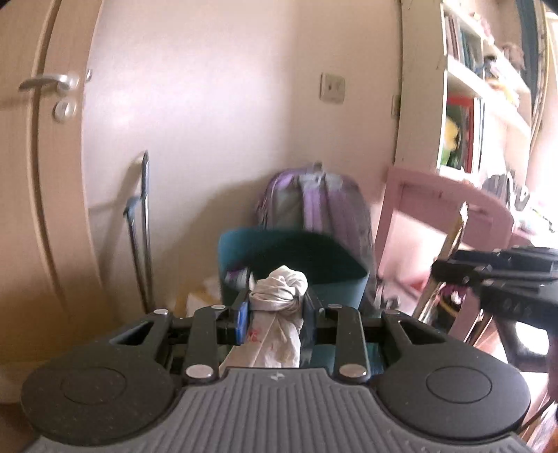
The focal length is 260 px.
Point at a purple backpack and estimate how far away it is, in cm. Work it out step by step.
Position in the image: (310, 199)
Edge pixels: (272, 177), (373, 250)
Size in the image = √((373 − 272)² + (250 − 177)²) = 125 px
True size ≈ 35.7 cm
Depth = focal length × true size ÷ size in the image = 260 × 35.7 ÷ 125 = 74.3 cm
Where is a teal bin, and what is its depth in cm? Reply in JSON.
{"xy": [272, 247], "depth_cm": 53.2}
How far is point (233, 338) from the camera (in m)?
0.097
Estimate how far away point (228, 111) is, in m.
0.635
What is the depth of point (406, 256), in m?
1.071
